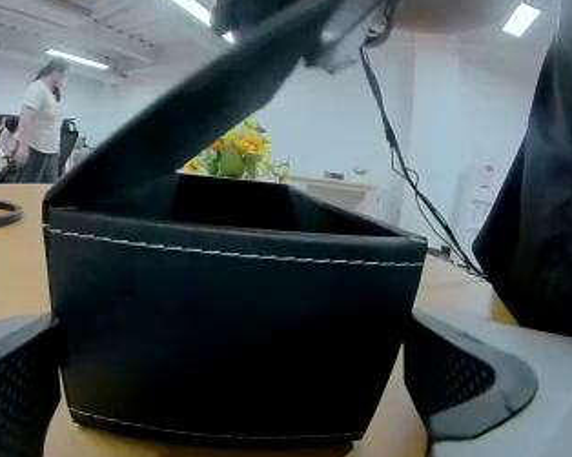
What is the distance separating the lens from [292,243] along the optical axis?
0.262ft

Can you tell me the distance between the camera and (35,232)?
0.854 ft

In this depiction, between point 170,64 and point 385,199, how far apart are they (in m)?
4.126

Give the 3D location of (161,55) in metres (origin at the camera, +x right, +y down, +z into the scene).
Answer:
(-2.200, -3.082, 3.978)

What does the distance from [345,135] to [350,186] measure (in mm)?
1074

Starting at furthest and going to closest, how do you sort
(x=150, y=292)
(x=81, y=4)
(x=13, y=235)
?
(x=81, y=4), (x=13, y=235), (x=150, y=292)

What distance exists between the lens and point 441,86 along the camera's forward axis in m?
2.688

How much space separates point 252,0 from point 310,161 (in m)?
3.619

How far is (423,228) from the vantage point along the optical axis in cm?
310.7

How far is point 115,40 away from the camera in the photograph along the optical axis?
3357 mm

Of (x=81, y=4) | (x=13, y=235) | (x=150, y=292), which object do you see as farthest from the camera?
(x=81, y=4)

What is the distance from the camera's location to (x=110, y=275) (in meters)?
0.072

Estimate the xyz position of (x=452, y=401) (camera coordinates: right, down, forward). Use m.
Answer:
(0.055, 0.058, 0.081)

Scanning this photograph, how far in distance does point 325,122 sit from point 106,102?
4358mm

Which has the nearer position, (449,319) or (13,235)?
(449,319)

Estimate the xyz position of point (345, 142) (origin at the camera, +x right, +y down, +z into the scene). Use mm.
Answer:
(791, -1095, 3468)

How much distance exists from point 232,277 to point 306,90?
393.0cm

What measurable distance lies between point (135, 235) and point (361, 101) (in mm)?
3767

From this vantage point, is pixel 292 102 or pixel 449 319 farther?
pixel 292 102

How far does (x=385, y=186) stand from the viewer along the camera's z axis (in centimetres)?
341.6

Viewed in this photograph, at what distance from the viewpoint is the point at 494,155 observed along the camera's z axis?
262.0 centimetres

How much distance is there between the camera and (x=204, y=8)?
7.005 feet

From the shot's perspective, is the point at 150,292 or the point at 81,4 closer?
the point at 150,292
